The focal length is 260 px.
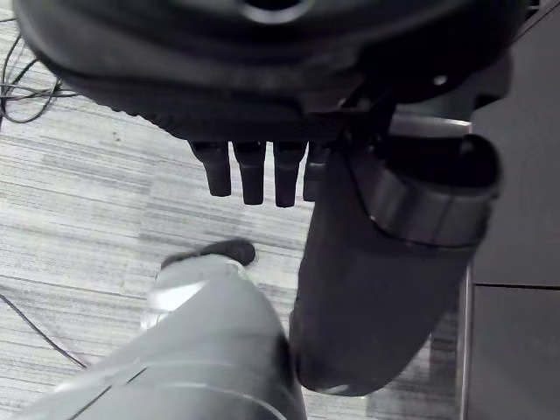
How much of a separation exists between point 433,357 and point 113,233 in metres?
0.838

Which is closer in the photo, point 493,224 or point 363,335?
point 363,335

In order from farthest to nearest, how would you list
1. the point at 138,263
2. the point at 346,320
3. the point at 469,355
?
the point at 138,263, the point at 469,355, the point at 346,320

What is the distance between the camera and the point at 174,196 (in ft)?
2.078

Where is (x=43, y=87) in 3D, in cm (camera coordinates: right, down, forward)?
(-58.4, -31.3, 61.4)

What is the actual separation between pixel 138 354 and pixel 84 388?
0.097 feet

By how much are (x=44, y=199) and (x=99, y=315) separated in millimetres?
280

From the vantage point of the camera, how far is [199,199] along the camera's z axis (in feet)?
2.107

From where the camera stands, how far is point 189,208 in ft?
2.079

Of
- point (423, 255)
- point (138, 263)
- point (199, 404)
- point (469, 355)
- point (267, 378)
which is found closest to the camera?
point (423, 255)

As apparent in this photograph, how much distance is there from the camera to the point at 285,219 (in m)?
0.672

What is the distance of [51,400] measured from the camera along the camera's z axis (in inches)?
4.86

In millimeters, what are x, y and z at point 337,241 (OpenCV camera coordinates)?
(12, 6, 73)

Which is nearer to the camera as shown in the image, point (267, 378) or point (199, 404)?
point (199, 404)

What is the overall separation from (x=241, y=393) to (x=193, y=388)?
0.87 inches

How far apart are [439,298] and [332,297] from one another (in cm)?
3.2

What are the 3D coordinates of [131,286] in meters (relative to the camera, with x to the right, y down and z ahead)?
(-0.352, 0.144, 0.583)

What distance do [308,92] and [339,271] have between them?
5.0 cm

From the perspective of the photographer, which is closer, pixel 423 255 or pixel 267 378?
pixel 423 255

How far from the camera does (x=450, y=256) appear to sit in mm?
66

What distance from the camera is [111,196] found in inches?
23.90

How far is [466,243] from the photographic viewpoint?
6.4 centimetres

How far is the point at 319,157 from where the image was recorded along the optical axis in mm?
97
